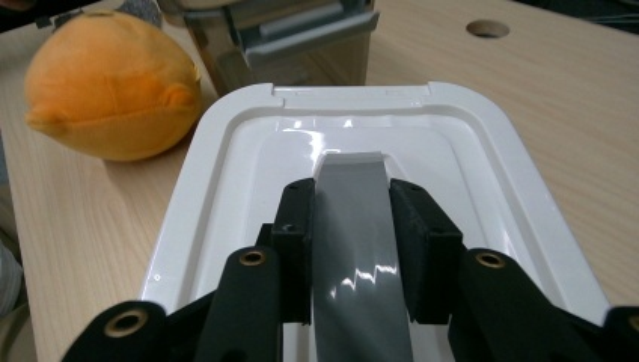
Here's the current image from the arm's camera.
Please tell me whether the spot at 252,100 or the spot at 385,329 is farther from the camera. Answer in a sentence.
Answer:
Given the spot at 252,100 and the spot at 385,329, the farther one from the lens is the spot at 252,100.
Is the gap between the camera and the lid at 226,187 smaller than 8 cm? Answer yes or no.
Answer:
No
checking depth order, the plush at 113,83 or the spot at 47,172 nearer the camera? Answer in a sentence.
Answer:
The plush at 113,83 and the spot at 47,172 differ in depth, and the closer of them is the plush at 113,83.
Pick the farther one: the spot at 507,59 or the spot at 127,55. Answer in a sentence.
Answer:
In terms of distance to the camera, between the spot at 507,59 and the spot at 127,55 the larger belongs to the spot at 507,59.
If I'm looking through this camera, how far away is the container at 302,38, in centimeters? No need to be exact. Tell me briefly.
Answer:
The container at 302,38 sits 21 cm from the camera.
How far into the scene is the spot at 139,270, counting from the camera, in centimeters? No need to be exact. Tell me briefly.
Answer:
The spot at 139,270 is at a depth of 23 cm.
